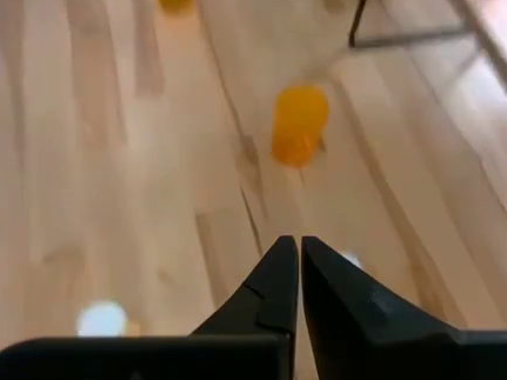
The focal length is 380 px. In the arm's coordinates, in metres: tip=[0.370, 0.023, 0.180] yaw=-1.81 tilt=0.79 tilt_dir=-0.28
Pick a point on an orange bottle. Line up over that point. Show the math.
Orange bottle: at (299, 122)
Where the gripper would land: (269, 325)
Error right in the image ≈ 0.020 m
Error up in the image ≈ 0.149 m
Image right, in the arm's axes = (cos(yaw), sin(yaw)) = (cos(-1.81), sin(-1.81)) = (-0.237, -0.972)
Image up, in the arm's axes = (-sin(yaw), cos(yaw)) = (0.972, -0.237)
Move = error right * image right + error up * image up = 0.020 * (-0.237, -0.972) + 0.149 * (0.972, -0.237) = (0.140, -0.055) m
Goal = tip + move = (0.370, 0.023) + (0.140, -0.055) = (0.510, -0.032) m
Distance to move = sqrt(0.140^2 + (-0.055)^2) = 0.150 m
Lined up before moving (within 0.02 m)? 0.150 >= 0.02, so no
